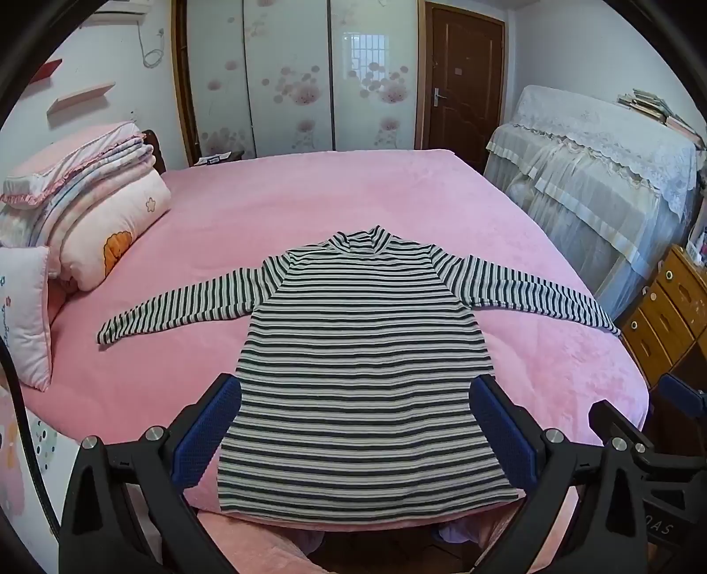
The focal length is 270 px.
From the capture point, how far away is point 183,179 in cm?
132.2

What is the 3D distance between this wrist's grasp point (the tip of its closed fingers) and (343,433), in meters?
0.261

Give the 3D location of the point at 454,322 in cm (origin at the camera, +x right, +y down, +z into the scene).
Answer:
(19.4, 5.0, 48.9)

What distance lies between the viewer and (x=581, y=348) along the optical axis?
41.9 centimetres

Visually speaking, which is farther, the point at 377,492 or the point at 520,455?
the point at 377,492

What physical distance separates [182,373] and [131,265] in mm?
551

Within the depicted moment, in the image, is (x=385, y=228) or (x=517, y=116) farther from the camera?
(x=517, y=116)

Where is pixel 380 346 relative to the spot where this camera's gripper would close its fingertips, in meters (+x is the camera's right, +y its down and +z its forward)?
(0.047, 0.050, 0.325)

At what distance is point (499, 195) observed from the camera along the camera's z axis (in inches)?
38.82

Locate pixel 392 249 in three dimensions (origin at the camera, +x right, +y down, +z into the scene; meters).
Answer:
(0.097, -0.115, 0.660)

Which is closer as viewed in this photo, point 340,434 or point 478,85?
point 340,434

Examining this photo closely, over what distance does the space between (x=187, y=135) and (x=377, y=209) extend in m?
2.241

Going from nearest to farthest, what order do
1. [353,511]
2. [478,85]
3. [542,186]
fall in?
[353,511] → [542,186] → [478,85]

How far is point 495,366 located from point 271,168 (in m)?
1.369

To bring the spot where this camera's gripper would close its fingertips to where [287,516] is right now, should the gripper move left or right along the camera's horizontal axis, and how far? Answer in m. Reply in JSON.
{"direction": "left", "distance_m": 0.085}

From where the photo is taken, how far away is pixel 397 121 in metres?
1.930

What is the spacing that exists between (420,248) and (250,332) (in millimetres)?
439

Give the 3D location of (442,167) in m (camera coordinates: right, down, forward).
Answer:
(0.471, -0.677, 1.258)

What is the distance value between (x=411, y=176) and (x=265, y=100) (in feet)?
5.533

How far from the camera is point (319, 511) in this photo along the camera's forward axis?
0.865ft

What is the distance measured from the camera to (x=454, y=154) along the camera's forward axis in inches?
58.89

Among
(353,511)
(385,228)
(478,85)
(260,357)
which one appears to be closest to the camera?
(353,511)

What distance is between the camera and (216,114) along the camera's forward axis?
6.027 ft

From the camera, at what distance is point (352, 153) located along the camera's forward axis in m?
1.467

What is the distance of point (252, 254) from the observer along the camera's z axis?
2.251 ft

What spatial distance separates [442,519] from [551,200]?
63.01 inches

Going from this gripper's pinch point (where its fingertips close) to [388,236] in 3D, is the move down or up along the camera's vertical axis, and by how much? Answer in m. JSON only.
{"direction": "up", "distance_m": 0.188}
